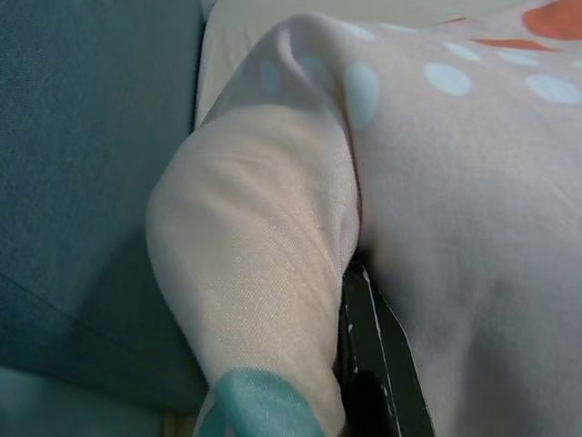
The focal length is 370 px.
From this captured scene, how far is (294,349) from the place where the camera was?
63mm

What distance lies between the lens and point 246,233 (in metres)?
0.08

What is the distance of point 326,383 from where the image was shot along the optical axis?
63 millimetres

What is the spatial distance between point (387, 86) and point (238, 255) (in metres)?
0.06

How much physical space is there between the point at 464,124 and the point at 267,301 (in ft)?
0.20

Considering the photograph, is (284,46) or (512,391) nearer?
(512,391)

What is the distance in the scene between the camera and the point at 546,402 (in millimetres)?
70

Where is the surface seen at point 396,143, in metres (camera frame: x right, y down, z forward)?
(0.025, -0.018, 0.088)

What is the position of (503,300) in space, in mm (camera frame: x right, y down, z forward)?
(44, 18, 77)

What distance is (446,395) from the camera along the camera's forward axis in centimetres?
7.9

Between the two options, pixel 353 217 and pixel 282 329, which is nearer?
pixel 282 329

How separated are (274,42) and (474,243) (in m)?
0.08

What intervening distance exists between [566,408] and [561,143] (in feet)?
0.19

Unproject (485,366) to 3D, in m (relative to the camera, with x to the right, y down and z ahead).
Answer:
(0.040, 0.031, 0.078)

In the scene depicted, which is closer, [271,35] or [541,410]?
[541,410]

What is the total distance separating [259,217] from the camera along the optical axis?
8.1 centimetres

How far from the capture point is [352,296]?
0.260ft

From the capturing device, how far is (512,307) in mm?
76

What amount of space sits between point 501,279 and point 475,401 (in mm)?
26

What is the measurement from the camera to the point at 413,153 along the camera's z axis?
0.09 m
